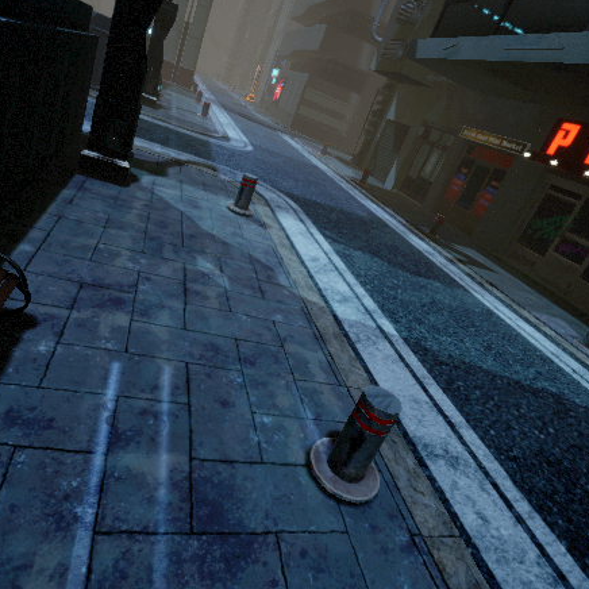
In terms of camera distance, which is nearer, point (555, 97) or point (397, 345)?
point (397, 345)

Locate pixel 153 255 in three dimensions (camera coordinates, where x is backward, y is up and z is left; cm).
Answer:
(-436, 40, 143)

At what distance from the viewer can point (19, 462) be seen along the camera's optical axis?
202 cm

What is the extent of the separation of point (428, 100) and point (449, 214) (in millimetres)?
5143

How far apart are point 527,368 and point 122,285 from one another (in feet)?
15.9

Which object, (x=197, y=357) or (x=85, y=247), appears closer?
(x=197, y=357)

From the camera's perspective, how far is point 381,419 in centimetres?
239

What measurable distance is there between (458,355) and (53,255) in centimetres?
429

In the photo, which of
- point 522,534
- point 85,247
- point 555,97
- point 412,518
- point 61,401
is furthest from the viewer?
point 555,97

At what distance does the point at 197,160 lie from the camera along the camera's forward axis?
30.1 ft

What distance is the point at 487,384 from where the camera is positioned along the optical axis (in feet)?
15.2

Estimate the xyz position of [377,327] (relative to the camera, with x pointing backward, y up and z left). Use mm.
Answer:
(-4869, -360, -928)

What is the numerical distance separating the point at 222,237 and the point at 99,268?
6.66 ft

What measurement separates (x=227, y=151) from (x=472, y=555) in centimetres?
1074

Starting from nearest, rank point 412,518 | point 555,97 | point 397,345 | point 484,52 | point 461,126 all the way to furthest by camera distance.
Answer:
point 412,518 < point 397,345 < point 484,52 < point 555,97 < point 461,126

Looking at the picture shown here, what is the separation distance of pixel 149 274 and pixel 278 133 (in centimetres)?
2018

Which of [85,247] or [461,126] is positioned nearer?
[85,247]

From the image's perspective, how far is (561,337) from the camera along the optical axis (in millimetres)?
7263

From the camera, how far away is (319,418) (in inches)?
122

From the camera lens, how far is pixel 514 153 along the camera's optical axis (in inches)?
464

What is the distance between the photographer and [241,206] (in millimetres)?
6748

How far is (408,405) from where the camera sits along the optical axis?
3697mm

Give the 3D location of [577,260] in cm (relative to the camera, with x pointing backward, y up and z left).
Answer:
(-997, 82, -653)
